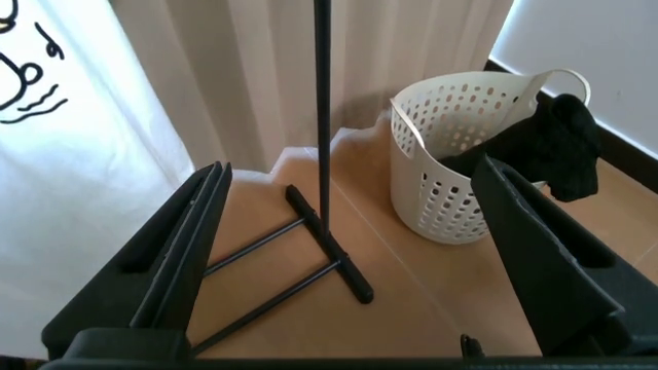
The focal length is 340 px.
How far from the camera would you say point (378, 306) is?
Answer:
33.1 in.
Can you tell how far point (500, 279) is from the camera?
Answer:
34.6 in.
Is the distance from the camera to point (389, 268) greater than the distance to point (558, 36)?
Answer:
No.
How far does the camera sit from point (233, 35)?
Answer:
27.8 in.
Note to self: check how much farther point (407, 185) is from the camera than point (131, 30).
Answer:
9.1 in.
